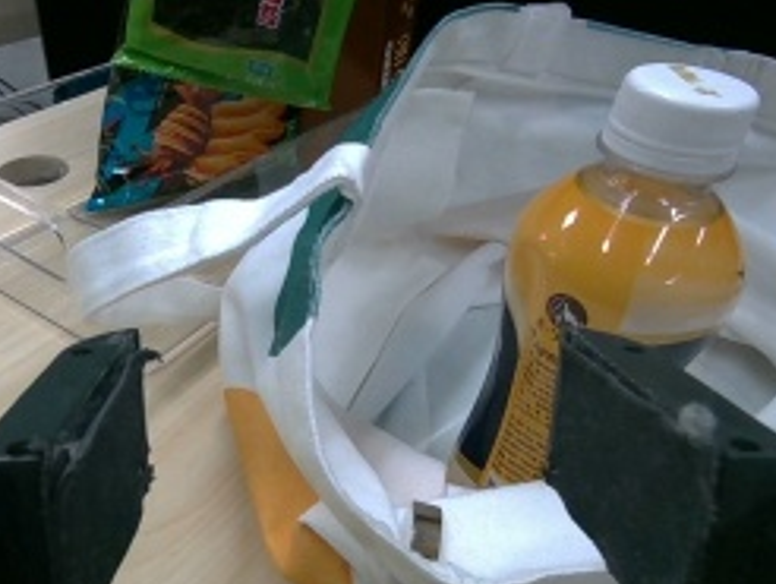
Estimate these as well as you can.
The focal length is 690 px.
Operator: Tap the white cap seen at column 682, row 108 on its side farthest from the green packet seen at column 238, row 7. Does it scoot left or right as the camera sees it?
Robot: Left.
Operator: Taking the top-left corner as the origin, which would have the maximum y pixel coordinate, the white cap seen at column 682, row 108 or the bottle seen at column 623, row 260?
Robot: The bottle.
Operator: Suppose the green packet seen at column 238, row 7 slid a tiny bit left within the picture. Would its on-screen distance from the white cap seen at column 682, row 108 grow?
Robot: Yes.
